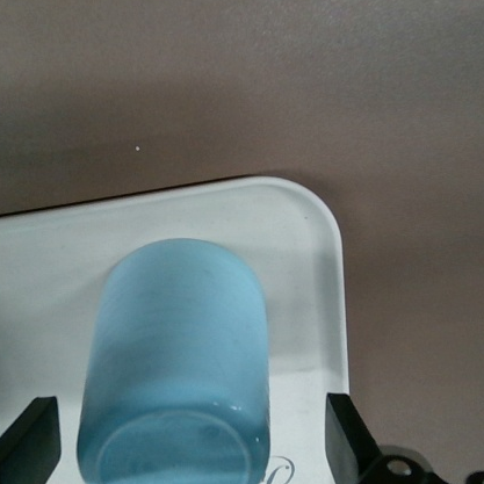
Operator: How far left/right must the TCP travel to sit in line with the light blue cup at pixel [174, 434]?
Robot: left 0.3 cm
Operator: Range to the light blue cup at pixel [174, 434]?
[A] 12.2 cm
[B] 25.9 cm
Robot: [A] 12.2 cm
